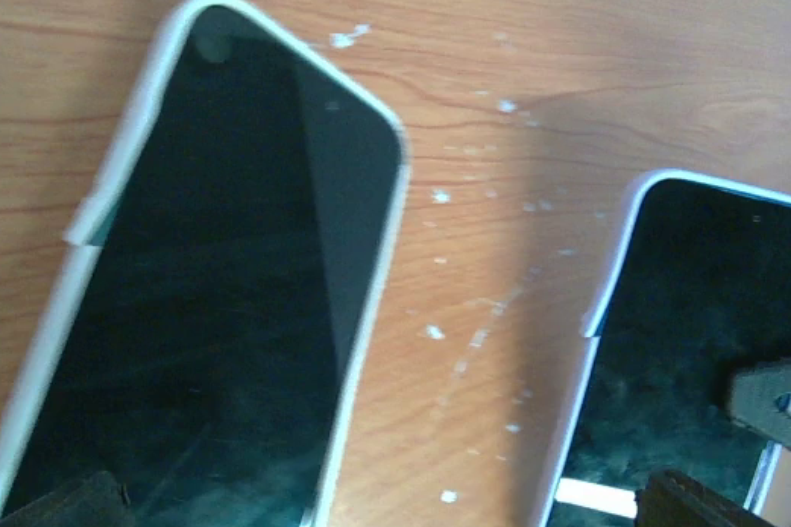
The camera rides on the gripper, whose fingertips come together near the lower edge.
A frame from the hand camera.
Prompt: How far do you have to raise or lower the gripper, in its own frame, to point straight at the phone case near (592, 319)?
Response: down 1.0 in

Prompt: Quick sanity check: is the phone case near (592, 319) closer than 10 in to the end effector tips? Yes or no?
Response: yes

